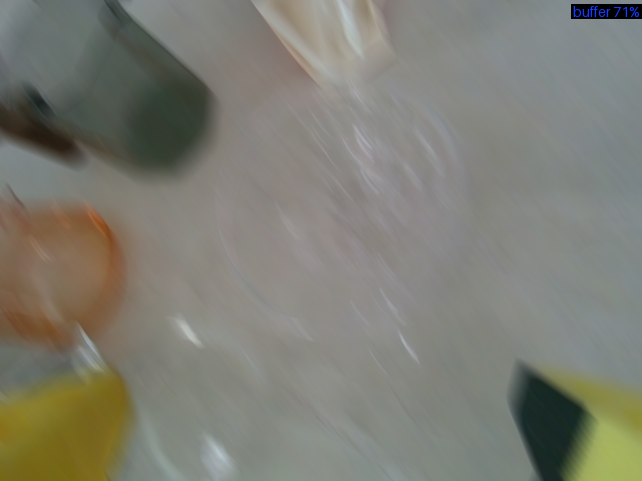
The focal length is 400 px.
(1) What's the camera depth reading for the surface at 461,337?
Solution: 8.1 inches
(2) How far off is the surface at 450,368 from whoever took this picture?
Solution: 8.0 inches
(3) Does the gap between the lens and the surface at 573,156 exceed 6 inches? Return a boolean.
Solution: true
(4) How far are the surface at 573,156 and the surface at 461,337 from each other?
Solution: 4.4 inches
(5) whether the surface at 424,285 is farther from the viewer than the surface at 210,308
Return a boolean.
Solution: false
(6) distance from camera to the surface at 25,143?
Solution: 10.9 inches
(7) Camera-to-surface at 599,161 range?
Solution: 7.8 inches
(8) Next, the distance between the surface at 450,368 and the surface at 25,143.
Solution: 12.5 inches
